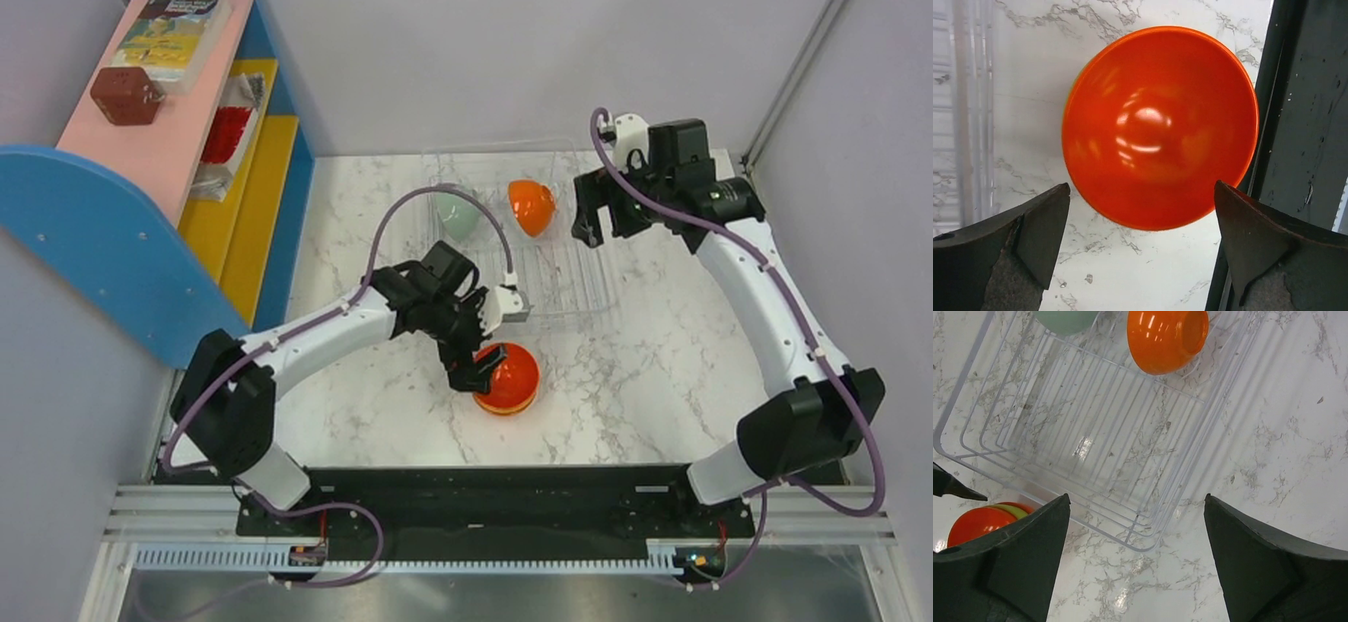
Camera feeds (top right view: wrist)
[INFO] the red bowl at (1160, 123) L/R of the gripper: right
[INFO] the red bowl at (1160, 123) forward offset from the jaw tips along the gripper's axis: 6 centimeters
